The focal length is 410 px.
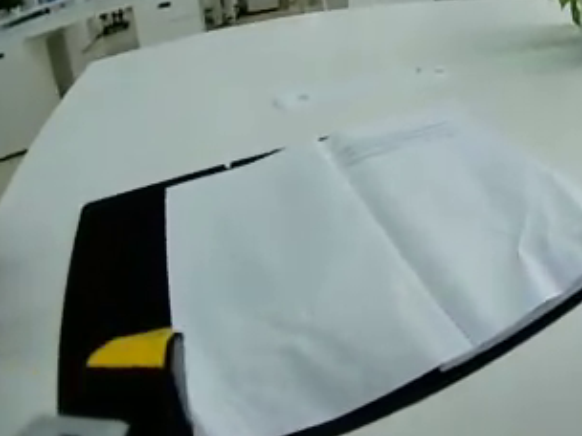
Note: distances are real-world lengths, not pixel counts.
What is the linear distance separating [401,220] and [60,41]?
125.64 inches

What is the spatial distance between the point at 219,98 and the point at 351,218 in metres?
0.373

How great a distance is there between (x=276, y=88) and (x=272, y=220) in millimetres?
327

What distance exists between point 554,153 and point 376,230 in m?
0.240

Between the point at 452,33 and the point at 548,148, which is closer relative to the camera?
the point at 548,148

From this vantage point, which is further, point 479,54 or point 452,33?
point 452,33

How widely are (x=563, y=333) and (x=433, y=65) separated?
533mm

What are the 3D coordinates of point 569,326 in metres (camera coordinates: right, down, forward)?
(0.187, 0.086, 0.227)

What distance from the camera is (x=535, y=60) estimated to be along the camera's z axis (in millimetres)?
602

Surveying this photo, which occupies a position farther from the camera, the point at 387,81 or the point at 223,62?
the point at 223,62

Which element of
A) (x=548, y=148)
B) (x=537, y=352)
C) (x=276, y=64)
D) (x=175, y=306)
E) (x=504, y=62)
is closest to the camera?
(x=537, y=352)

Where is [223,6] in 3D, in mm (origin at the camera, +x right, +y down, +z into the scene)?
(-921, -2406, 4257)

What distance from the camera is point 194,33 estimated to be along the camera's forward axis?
2.187 meters

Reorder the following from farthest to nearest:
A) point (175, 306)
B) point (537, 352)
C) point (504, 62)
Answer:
point (504, 62)
point (175, 306)
point (537, 352)

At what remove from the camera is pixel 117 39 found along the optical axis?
4334 millimetres

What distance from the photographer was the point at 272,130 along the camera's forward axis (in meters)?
0.506

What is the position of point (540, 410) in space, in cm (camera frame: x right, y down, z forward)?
(13.9, 12.6, 19.2)

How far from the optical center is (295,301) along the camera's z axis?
292 millimetres

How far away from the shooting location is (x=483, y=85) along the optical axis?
0.535 metres

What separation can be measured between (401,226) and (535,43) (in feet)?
2.190

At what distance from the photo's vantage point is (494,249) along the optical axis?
282mm

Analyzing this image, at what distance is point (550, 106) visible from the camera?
463 millimetres

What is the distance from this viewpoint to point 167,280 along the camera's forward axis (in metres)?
0.334
